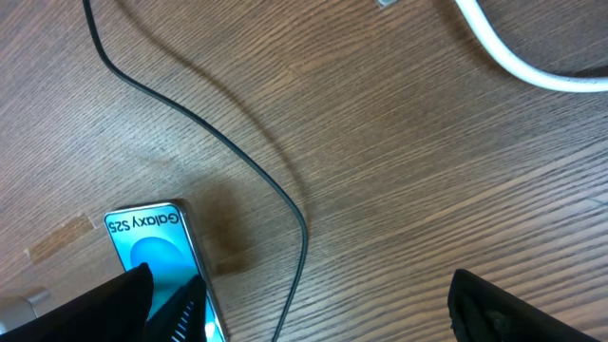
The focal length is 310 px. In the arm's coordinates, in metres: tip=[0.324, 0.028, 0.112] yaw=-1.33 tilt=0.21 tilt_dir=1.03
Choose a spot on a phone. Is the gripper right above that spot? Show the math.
Phone: pixel (148, 227)
Going straight down, the gripper lands at: (328, 172)
Error right in the picture ≈ -0.140 m
Error up in the picture ≈ -0.051 m
Picture right, in the arm's axes = (cos(yaw), sin(yaw)) = (cos(-1.33), sin(-1.33)) = (0.238, -0.971)
Picture up, in the arm's axes = (-sin(yaw), cos(yaw)) = (0.971, 0.238)
Move = error right × picture right + error up × picture up = -0.140 × (0.238, -0.971) + (-0.051) × (0.971, 0.238) = (-0.083, 0.124) m
Goal = tip + move = (0.324, 0.028) + (-0.083, 0.124) = (0.241, 0.152) m
Length of the move = √((-0.083)² + 0.124²) = 0.149 m
Lined up (within 0.02 m)? 0.149 ≥ 0.02, so no
